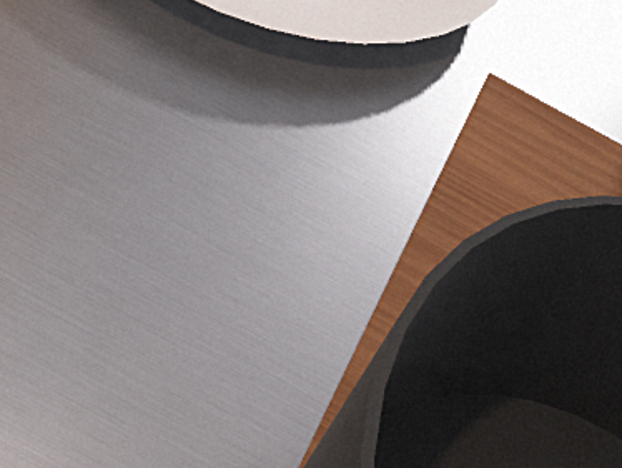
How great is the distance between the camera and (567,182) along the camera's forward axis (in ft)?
1.493

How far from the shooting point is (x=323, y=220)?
0.401 metres

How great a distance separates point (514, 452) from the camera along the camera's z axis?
358 mm

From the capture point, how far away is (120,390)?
1.094 ft

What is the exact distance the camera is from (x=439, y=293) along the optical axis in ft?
0.883

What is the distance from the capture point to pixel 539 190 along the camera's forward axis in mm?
446

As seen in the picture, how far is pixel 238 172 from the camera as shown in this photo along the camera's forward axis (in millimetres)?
402

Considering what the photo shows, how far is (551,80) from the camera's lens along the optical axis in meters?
0.498

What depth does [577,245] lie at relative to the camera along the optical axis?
29.6 centimetres
